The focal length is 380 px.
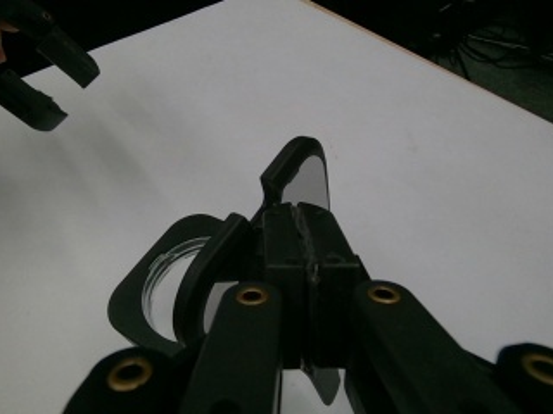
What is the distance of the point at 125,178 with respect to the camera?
330mm

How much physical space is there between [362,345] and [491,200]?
29.5 centimetres

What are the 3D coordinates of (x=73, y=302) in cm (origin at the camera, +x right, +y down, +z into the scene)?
(-14.4, 6.8, 25.9)

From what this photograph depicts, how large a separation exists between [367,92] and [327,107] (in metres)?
0.052

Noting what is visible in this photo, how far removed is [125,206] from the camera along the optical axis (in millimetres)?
311

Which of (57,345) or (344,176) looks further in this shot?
(344,176)

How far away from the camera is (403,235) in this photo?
0.963 feet

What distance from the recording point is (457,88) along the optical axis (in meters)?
0.410

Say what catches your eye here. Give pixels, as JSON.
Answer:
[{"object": "lid", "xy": [301, 171]}]

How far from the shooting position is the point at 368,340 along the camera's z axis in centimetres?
6.5

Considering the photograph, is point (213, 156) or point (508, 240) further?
point (213, 156)

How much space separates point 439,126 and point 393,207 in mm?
119

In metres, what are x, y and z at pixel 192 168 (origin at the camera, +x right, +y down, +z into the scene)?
(-0.076, -0.035, 0.337)

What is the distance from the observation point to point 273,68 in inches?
16.98

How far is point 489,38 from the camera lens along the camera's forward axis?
72.88 inches

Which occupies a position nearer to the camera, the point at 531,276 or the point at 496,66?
the point at 531,276

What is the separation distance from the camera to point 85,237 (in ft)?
0.959

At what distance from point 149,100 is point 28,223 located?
173 millimetres
